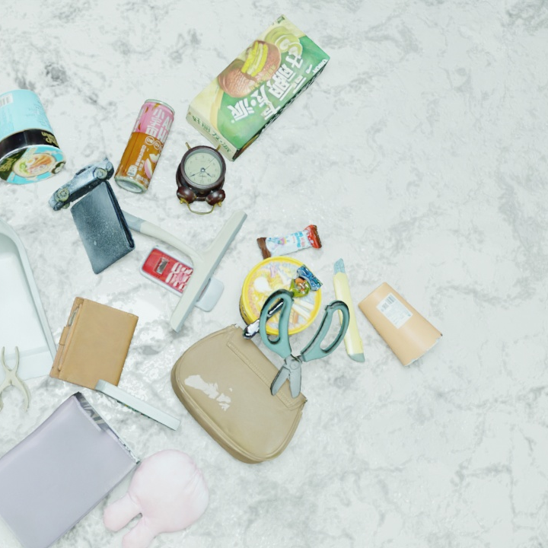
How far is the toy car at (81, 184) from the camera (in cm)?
111.9
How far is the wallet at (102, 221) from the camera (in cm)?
109.5
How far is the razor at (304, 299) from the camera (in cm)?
100.8
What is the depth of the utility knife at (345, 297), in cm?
113.7
